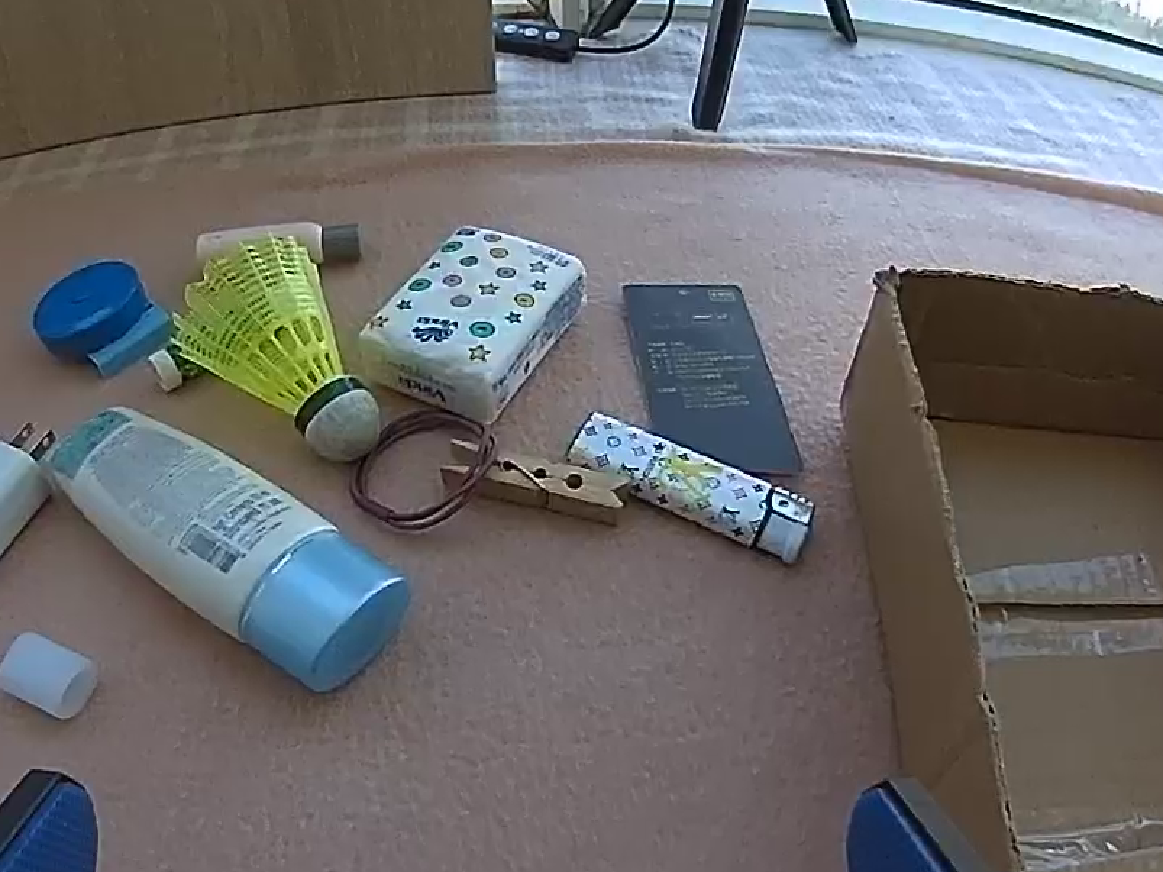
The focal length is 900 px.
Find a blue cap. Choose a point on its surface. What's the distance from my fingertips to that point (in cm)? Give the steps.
Where the fingertips would meet: at (474, 771), depth ~ 12.9 cm
Blue cap: at (330, 600), depth ~ 24.0 cm
Ahead = object depth - fingertip depth = 24.0 - 12.9 = 11.1 cm
Right of the fingertips ~ -3.8 cm
Down from the fingertips ~ -1.6 cm
Total distance = sqrt(ahead**2 + right**2 + down**2) = sqrt(11.1**2 + (-3.8)**2 + (-1.6)**2) = 11.8 cm
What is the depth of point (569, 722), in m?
0.24
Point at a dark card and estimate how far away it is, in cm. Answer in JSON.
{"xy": [708, 390], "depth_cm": 31.2}
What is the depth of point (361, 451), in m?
0.30
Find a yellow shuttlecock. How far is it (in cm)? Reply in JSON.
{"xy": [249, 325], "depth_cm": 29.0}
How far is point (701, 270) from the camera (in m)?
0.35
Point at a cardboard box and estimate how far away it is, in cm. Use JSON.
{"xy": [1152, 684], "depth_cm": 22.5}
